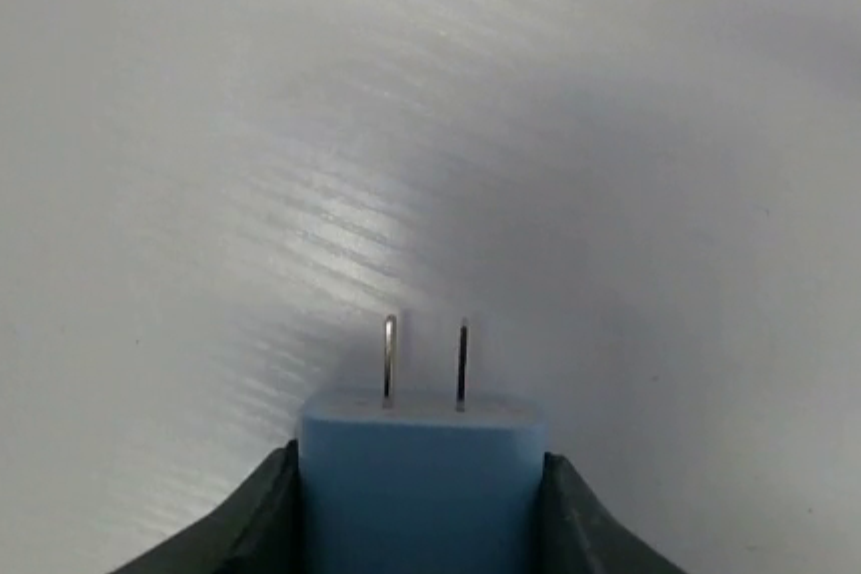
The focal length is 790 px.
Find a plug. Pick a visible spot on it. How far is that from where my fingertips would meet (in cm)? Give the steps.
Where the fingertips would meet: at (430, 470), depth ≈ 14.9 cm
Plug: at (417, 483), depth ≈ 12.4 cm
Ahead = object depth - fingertip depth = 12.4 - 14.9 = -2.5 cm
Right of the fingertips ≈ -0.1 cm
Down from the fingertips ≈ -0.1 cm
Total distance = √(ahead² + right² + down²) = √((-2.5)² + (-0.1)² + (-0.1)²) = 2.5 cm
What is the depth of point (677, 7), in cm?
13.9
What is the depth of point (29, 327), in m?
0.148
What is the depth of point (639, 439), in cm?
15.2
